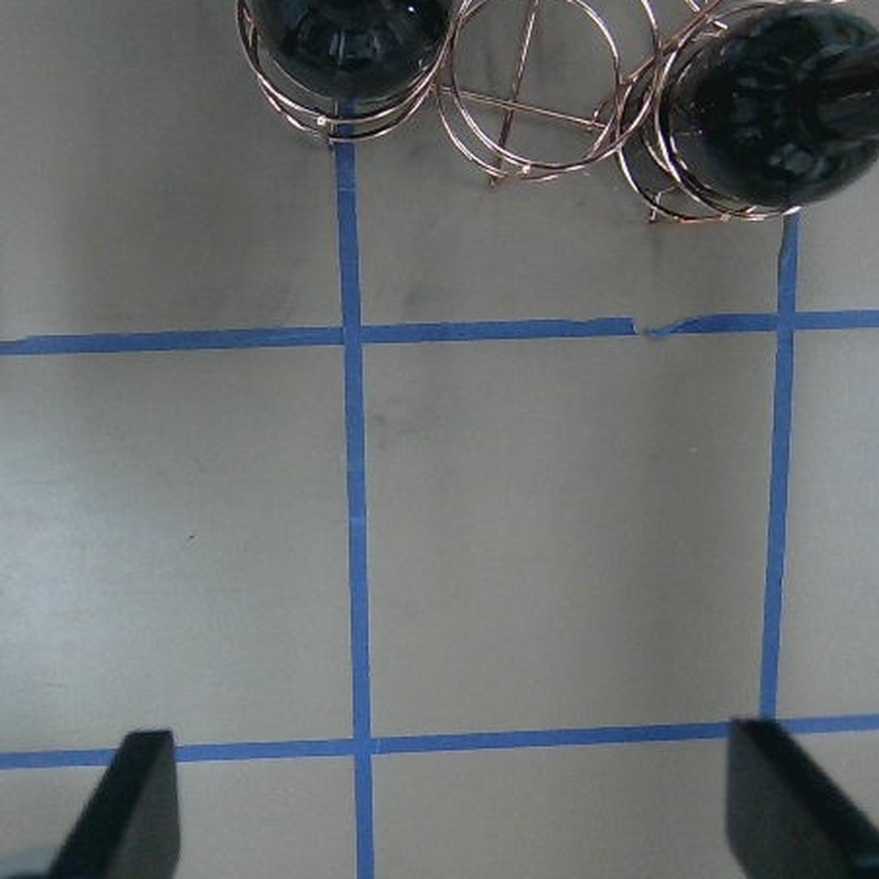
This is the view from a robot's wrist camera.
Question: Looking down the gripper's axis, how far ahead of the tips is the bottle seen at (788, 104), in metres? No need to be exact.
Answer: That'd be 0.15 metres.

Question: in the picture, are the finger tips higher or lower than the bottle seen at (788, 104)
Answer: The finger tips are lower in the picture.

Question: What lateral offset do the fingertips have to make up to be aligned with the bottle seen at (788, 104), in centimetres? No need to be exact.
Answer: For the bottle seen at (788, 104): 12 centimetres right.

